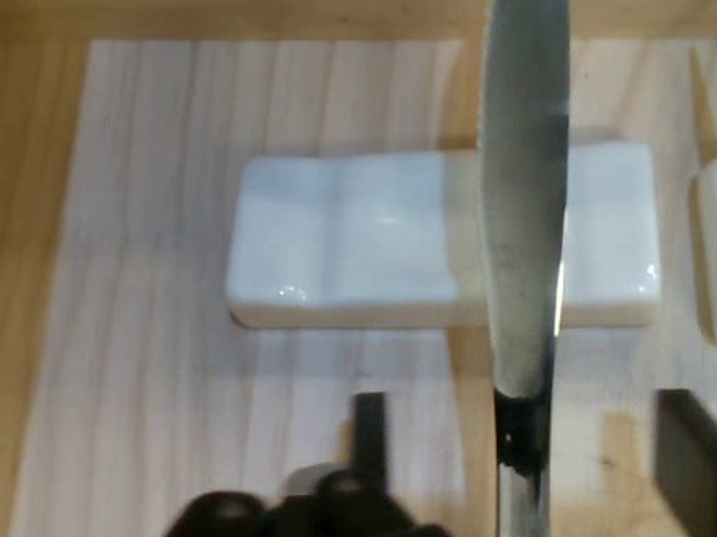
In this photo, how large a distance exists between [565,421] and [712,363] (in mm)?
40

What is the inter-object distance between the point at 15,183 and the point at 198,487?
0.106 meters

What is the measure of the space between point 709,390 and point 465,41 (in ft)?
0.386

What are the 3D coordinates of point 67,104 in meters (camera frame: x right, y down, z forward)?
(-0.086, -0.049, 0.291)

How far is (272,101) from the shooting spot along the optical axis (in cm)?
28.4

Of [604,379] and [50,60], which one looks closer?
[604,379]

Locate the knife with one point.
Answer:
(526, 206)

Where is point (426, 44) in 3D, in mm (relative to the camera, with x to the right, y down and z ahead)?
(20, -65, 285)

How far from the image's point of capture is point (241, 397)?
26.1 cm

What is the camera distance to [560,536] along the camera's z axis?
245mm

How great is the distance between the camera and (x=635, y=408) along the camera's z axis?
9.95 inches

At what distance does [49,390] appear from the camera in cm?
26.7

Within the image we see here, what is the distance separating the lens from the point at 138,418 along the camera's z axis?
26.2 cm

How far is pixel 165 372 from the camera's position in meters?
0.265

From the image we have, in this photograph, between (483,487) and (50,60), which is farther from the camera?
(50,60)

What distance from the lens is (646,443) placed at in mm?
249

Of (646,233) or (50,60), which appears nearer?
(646,233)

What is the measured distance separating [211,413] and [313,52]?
0.356 ft
